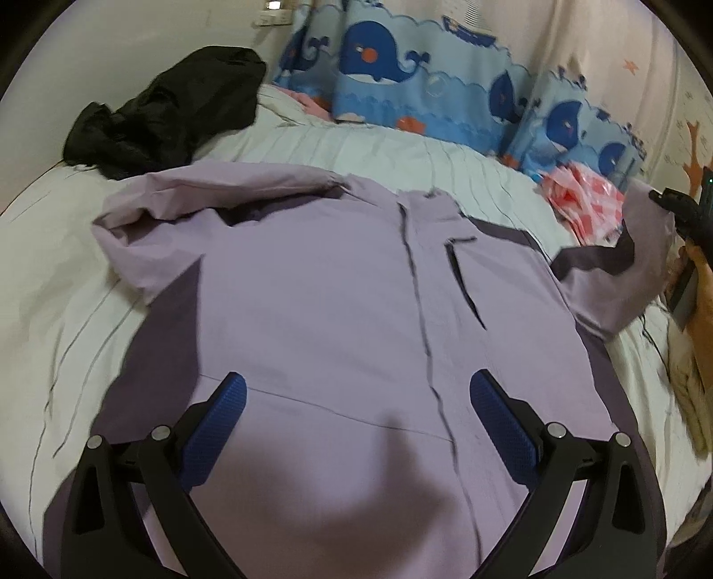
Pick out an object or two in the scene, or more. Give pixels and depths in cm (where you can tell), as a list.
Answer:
- white bed (58, 276)
- black garment (170, 112): 32.2 cm
- pink patterned cloth (584, 201): 57.7 cm
- large lilac jacket (321, 303): 24.9 cm

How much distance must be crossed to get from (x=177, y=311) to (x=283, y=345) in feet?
0.332

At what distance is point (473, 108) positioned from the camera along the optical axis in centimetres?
75.0

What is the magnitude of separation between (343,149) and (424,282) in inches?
19.61

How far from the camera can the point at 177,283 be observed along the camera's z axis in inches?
8.64

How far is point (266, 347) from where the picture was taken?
20.8 cm

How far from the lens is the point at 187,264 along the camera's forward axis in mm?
237

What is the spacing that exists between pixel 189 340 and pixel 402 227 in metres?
0.290

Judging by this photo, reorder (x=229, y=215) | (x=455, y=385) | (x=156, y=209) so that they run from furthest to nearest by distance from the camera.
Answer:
(x=229, y=215)
(x=156, y=209)
(x=455, y=385)

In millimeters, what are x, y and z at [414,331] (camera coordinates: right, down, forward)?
(49, 28, 232)

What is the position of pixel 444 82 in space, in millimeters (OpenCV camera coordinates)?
(296, -734, 691)

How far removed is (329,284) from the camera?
26.8 centimetres

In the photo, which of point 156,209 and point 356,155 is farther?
point 356,155

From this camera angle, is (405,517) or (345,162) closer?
(405,517)

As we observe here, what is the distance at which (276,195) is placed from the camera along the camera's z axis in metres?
0.359

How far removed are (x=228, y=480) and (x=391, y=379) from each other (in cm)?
13.6

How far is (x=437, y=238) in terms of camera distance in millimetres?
348

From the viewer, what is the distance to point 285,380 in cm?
19.0
